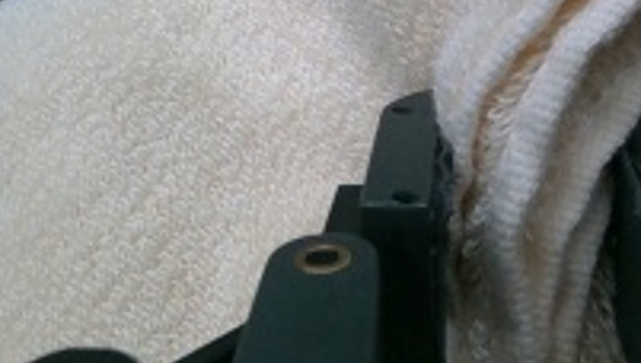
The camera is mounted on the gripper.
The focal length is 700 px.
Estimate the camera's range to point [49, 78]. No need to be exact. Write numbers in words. five inches
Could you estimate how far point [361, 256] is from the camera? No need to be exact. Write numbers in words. three inches
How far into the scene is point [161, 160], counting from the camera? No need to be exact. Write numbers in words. five inches
